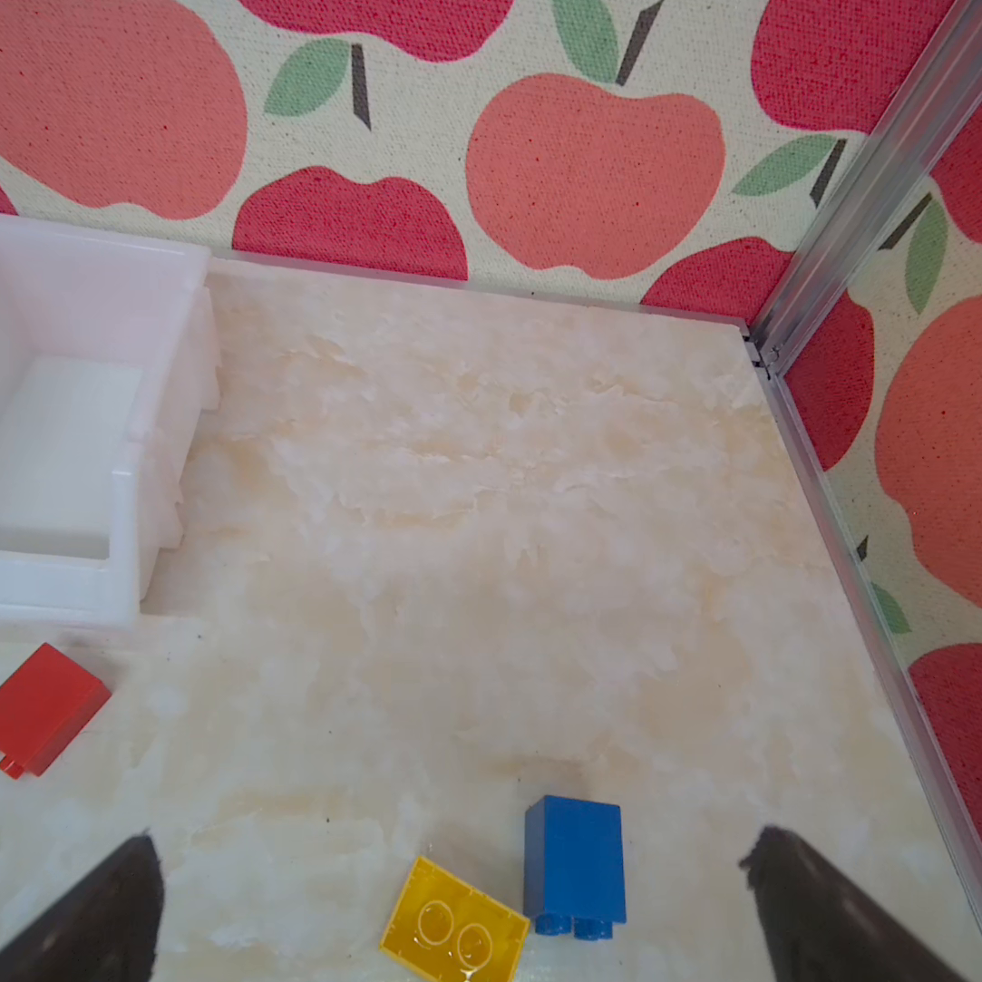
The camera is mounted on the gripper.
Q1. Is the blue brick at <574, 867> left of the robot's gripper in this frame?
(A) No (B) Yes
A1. A

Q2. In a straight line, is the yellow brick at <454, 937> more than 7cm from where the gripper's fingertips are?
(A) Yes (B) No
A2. A

